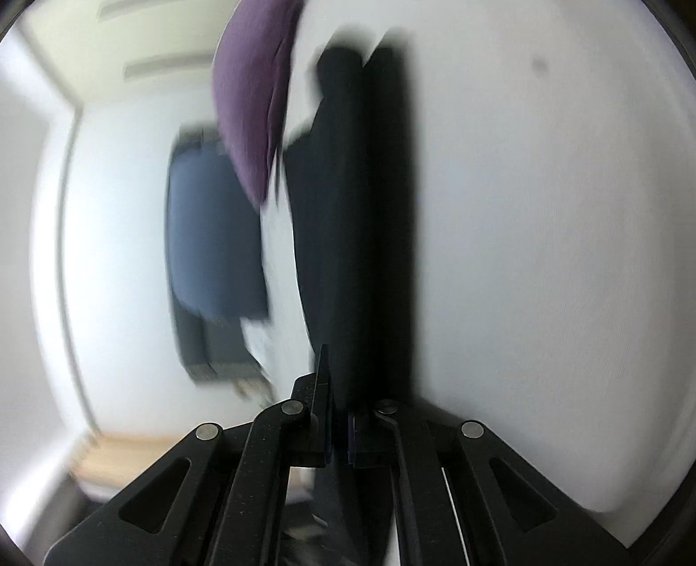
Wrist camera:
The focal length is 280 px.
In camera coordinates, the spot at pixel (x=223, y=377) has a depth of 189.6 centimeters.
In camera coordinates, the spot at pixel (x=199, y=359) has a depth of 180.7 centimeters.
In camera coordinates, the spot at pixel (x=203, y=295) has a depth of 99.7 centimeters.
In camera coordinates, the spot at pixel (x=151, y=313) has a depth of 175.9 centimeters.
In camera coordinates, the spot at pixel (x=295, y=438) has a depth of 7.4 centimeters.
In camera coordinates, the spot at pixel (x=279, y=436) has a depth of 6.8 centimeters.
